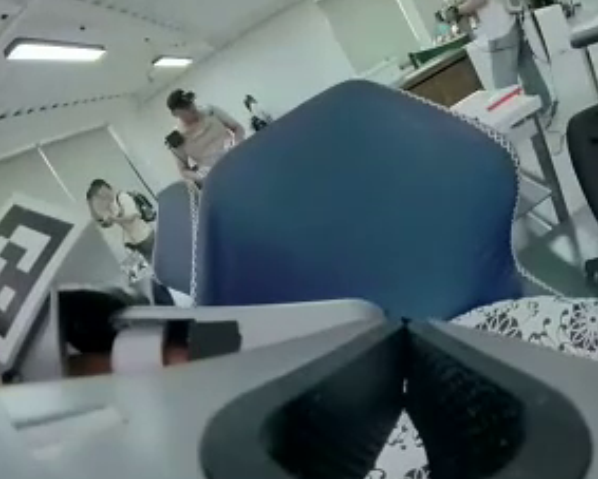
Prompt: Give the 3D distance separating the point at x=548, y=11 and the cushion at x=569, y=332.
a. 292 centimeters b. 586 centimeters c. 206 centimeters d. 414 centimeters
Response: d

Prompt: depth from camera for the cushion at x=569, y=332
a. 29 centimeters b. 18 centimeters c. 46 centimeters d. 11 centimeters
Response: a

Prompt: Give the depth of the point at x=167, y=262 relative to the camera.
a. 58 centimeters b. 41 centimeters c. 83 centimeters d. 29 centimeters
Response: c

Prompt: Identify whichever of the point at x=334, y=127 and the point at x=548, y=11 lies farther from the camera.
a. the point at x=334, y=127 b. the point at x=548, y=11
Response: b

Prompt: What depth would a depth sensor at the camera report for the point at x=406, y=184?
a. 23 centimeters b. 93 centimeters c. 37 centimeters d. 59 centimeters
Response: c

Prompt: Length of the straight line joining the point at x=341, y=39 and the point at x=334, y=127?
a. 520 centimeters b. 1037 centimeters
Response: a

